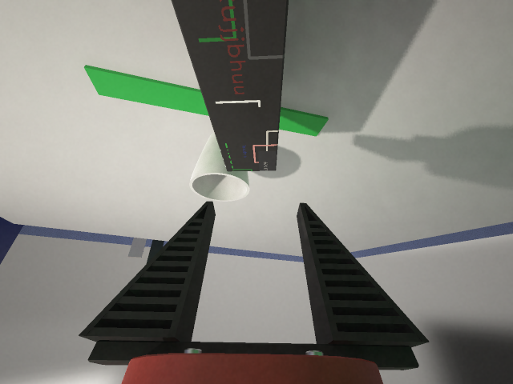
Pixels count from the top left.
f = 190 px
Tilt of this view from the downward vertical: 62 deg
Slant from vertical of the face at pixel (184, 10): 90 deg
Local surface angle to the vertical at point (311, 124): 90 deg
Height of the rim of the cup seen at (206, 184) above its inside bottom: 64 millimetres
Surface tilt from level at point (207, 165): 82 deg
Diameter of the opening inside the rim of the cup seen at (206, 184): 63 millimetres
